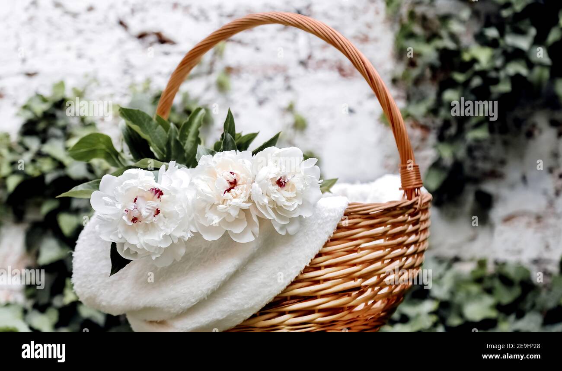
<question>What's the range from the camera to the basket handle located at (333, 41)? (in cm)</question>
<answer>About 82.5 cm</answer>
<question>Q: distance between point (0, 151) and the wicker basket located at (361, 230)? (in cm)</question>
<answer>About 73.8 cm</answer>
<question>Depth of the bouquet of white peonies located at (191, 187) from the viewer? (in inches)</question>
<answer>About 28.2 in</answer>
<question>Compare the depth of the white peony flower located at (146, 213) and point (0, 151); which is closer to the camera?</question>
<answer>The white peony flower located at (146, 213)</answer>
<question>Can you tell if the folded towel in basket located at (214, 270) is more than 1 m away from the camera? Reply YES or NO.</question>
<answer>NO</answer>
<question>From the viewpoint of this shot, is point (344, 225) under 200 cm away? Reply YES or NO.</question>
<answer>YES</answer>
